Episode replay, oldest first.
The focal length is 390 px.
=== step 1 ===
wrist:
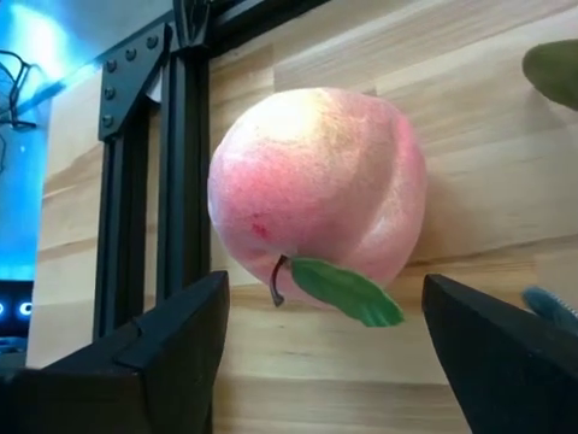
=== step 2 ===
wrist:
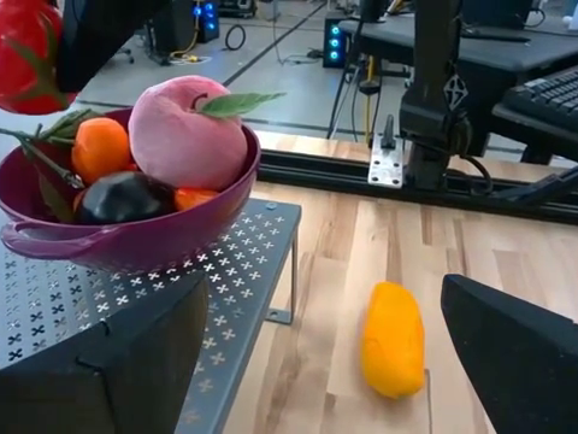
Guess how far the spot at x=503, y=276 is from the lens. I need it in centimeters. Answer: 44.7 centimeters
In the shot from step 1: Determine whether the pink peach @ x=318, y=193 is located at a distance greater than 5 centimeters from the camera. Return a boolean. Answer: True
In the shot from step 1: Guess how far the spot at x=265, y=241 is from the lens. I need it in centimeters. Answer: 11.6 centimeters
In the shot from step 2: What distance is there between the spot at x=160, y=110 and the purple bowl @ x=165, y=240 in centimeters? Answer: 7.9 centimeters
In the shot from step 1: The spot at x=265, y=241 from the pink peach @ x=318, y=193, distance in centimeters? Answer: 2.2 centimeters
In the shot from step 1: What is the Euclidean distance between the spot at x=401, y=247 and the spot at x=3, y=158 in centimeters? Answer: 275.5 centimeters
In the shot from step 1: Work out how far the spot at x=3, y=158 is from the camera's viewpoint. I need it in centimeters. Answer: 226.1 centimeters
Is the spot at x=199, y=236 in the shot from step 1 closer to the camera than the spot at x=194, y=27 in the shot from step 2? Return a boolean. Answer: True
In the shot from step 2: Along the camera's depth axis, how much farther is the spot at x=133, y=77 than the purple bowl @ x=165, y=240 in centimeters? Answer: 349.6 centimeters
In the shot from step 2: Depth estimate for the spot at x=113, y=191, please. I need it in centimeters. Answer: 21.5 centimeters
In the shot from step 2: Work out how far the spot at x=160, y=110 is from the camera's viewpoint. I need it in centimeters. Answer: 22.4 centimeters
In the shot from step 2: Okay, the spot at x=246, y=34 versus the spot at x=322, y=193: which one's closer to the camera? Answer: The spot at x=322, y=193
